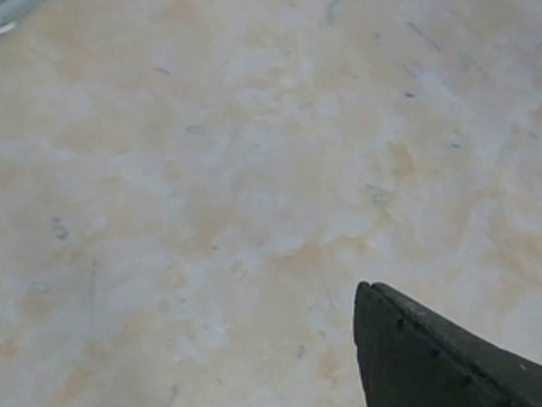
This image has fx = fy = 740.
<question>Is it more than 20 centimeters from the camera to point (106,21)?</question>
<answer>Yes</answer>
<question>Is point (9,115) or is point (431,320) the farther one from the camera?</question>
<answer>Point (9,115)</answer>
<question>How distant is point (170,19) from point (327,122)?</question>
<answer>9.1 centimeters</answer>
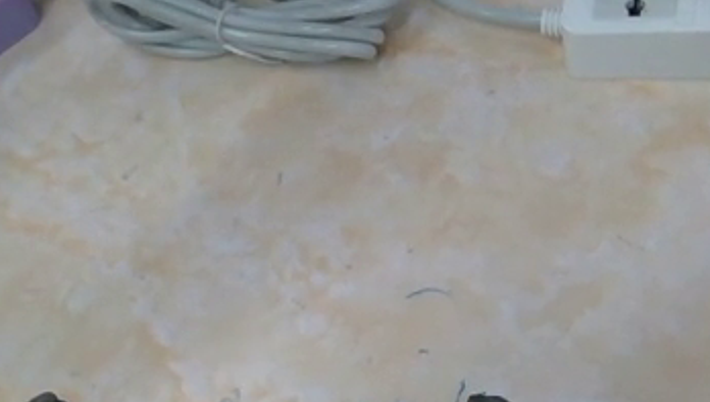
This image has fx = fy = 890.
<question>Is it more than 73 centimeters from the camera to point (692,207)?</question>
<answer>No</answer>
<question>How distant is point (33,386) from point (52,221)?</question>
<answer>9.8 centimeters</answer>
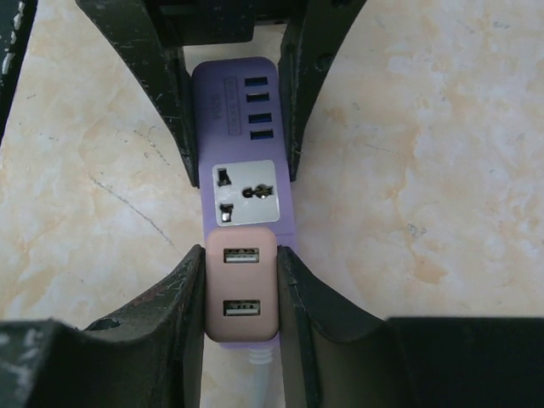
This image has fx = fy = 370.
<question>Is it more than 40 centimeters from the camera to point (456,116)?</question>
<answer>No</answer>
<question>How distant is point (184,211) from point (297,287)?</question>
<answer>14.2 centimeters</answer>
